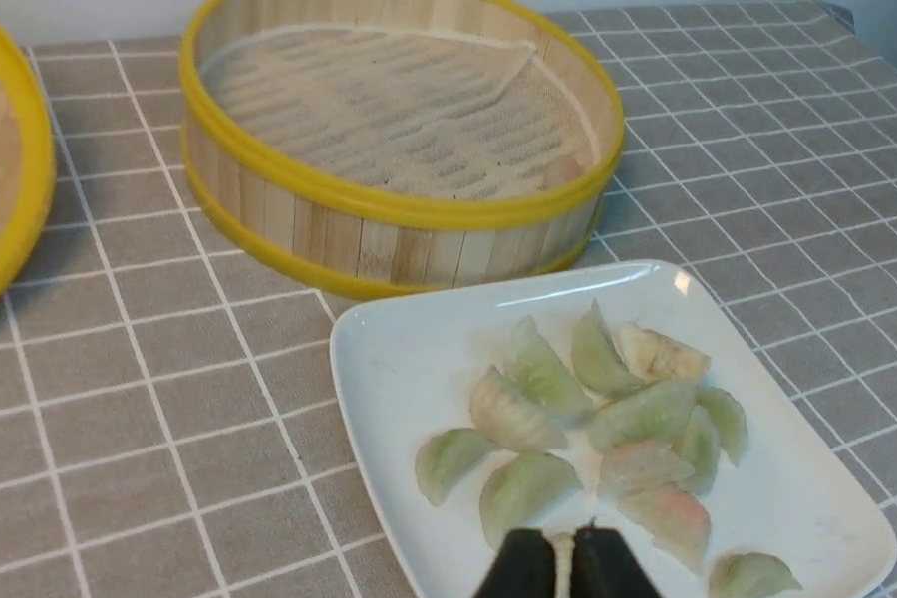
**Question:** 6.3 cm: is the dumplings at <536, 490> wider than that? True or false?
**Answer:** False.

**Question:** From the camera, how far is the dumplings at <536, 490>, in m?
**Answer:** 0.405 m.

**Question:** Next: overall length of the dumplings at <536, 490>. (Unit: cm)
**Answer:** 4.8 cm.

